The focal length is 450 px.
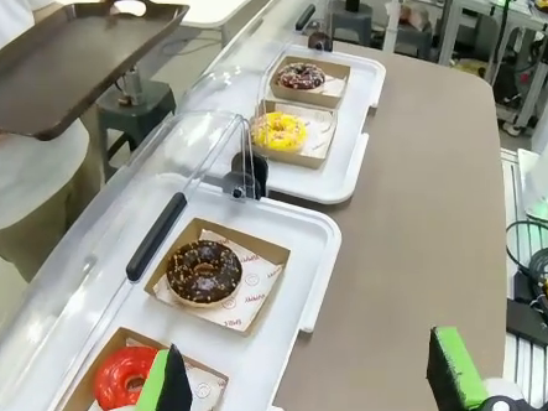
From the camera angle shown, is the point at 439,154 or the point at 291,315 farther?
the point at 439,154

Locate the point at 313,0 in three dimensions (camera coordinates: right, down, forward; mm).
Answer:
(70, -359, 730)

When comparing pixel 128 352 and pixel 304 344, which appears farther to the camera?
pixel 304 344

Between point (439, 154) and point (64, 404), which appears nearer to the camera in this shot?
point (64, 404)

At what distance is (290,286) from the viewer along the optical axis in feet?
1.84

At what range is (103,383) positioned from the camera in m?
0.43

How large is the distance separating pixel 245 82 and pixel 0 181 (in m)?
0.52

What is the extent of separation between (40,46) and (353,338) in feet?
2.11

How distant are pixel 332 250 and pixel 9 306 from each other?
1.44 m

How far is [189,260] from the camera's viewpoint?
549 millimetres

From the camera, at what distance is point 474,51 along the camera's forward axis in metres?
2.69

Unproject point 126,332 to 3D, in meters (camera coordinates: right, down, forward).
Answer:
(-0.167, 0.143, 0.477)

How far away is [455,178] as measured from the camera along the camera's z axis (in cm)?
72.2

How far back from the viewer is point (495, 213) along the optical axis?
672mm

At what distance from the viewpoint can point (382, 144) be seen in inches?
30.35

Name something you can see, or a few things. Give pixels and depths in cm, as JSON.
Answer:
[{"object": "red donut", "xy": [124, 375], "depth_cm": 43.7}]

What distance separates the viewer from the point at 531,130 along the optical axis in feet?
7.55

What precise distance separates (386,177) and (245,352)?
1.225 feet
